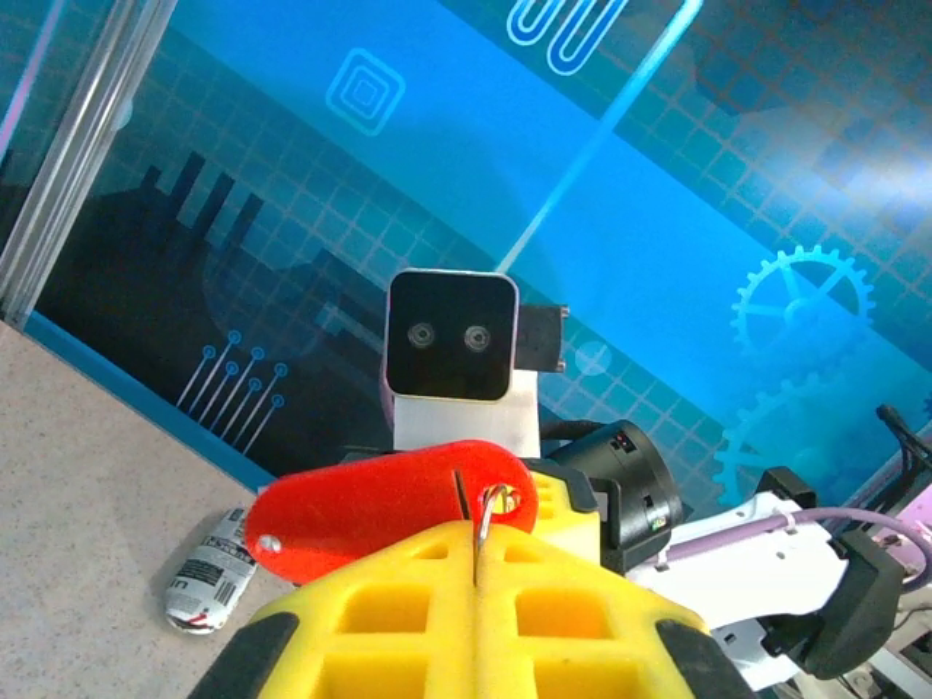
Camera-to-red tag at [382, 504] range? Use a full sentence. The red tag at [382, 504] is at a depth of 10.6 cm.
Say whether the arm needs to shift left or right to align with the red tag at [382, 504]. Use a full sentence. From the hand's current position, the red tag at [382, 504] is to the left.
